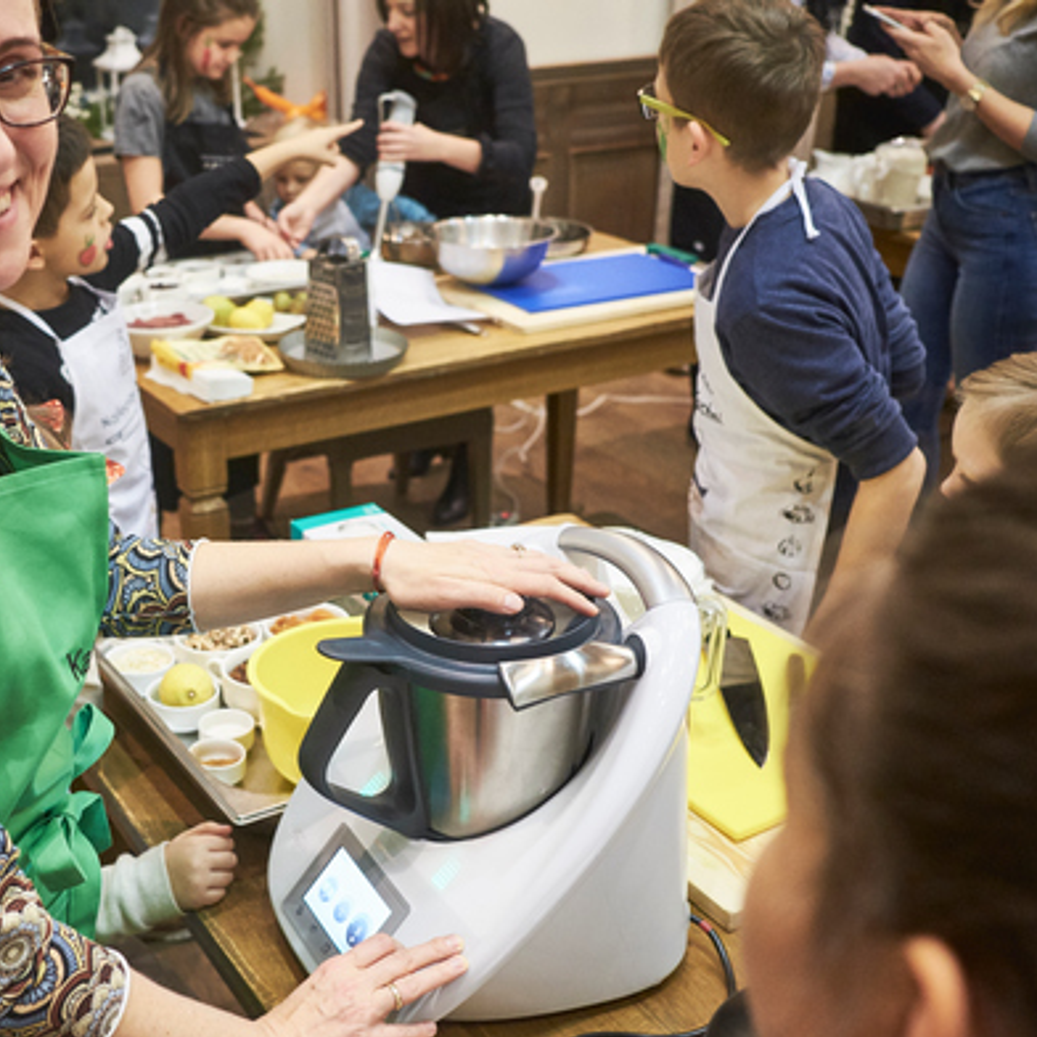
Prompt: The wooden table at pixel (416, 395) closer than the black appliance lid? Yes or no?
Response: no

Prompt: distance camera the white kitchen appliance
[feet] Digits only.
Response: 4.4

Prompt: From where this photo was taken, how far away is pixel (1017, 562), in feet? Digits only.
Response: 2.7

